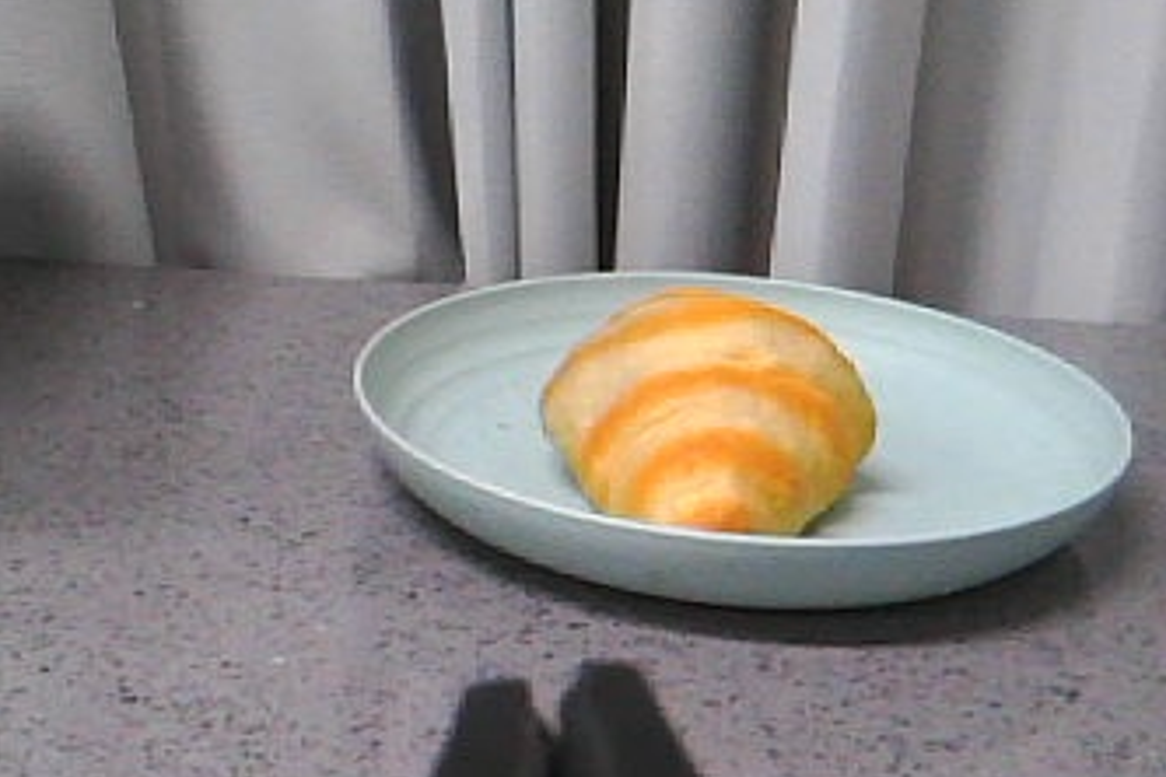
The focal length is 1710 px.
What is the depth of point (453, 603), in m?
0.387
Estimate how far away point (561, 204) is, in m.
0.618
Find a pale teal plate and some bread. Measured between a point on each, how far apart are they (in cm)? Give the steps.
Pale teal plate: pixel (999, 449), depth ≈ 47.6 cm
Bread: pixel (705, 407), depth ≈ 40.6 cm
Offset across the image ≈ 8.8 cm
Depth offset = 47.6 - 40.6 = 7.0 cm
Straight-line distance = √(offset across the image² + depth offset²) = √(8.8² + 7.0²) = 11.2 cm
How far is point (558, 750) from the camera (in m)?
0.100
